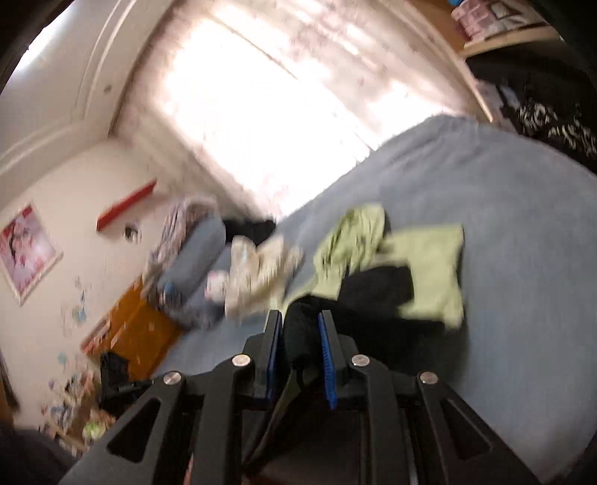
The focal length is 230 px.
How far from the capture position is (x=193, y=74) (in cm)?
111.7

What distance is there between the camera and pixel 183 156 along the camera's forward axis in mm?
1591

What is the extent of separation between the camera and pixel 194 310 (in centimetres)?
108.6

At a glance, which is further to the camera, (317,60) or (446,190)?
(317,60)

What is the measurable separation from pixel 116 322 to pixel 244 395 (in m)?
1.656

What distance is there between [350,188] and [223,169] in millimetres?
1058

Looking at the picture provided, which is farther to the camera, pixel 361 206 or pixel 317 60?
pixel 317 60

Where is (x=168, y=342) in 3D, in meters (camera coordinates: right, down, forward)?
(-0.899, 0.590, 1.293)

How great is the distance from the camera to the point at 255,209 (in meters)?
1.773

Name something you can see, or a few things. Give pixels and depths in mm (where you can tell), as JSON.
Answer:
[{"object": "orange cabinet", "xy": [134, 335], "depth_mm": 1143}, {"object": "bed", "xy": [522, 261]}]

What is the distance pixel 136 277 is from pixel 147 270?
529 millimetres

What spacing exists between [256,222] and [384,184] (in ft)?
3.554

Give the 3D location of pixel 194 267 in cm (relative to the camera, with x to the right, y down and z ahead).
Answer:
(-57.3, 6.2, 115.8)

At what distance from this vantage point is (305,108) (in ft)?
3.945

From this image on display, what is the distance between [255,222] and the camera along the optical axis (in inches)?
66.61

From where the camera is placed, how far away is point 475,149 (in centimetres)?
48.1

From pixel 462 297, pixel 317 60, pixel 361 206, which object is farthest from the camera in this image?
pixel 317 60

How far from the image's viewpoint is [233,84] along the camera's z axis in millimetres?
1153
